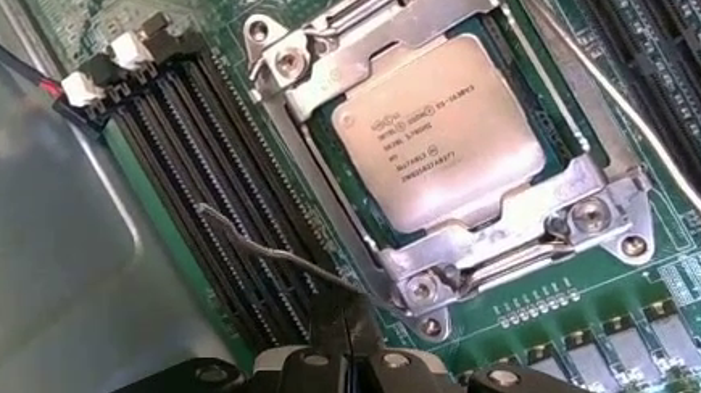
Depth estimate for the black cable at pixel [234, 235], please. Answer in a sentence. The depth of the black cable at pixel [234, 235] is 7.4 inches.
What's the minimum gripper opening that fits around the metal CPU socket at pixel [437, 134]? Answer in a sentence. The width of the metal CPU socket at pixel [437, 134] is 1.7 inches.
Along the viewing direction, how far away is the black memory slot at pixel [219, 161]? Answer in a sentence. Seen from the camera, the black memory slot at pixel [219, 161] lies at a depth of 7.2 inches.
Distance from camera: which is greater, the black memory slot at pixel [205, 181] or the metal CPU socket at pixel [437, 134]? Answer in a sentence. In this photo, of the black memory slot at pixel [205, 181] and the metal CPU socket at pixel [437, 134], the more distant one is the black memory slot.
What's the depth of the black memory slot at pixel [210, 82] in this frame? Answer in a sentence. The distance between the lens and the black memory slot at pixel [210, 82] is 7.1 inches.
